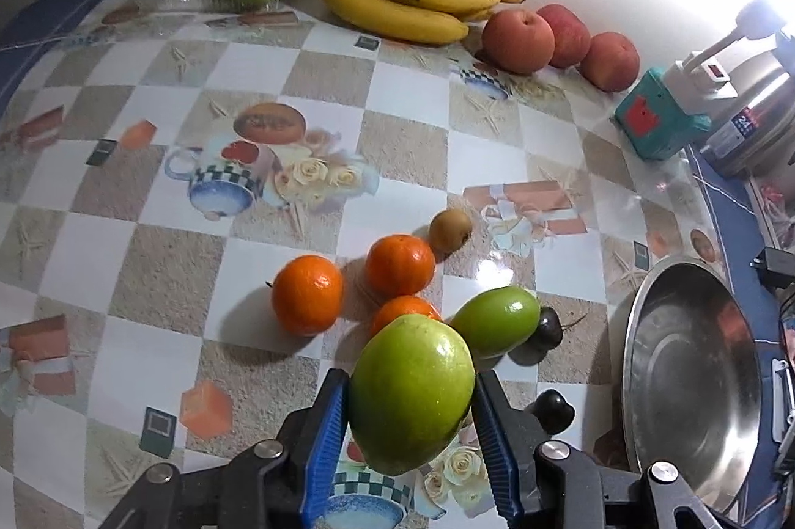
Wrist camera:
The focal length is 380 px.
* **the green fruit at x=411, y=385 grip opening:** 3.7cm.
* **the teal box at x=656, y=126-the green fruit at x=411, y=385 closer to camera:** The green fruit.
* **the green fruit at x=411, y=385 / the teal box at x=656, y=126 distance:** 38.9cm.
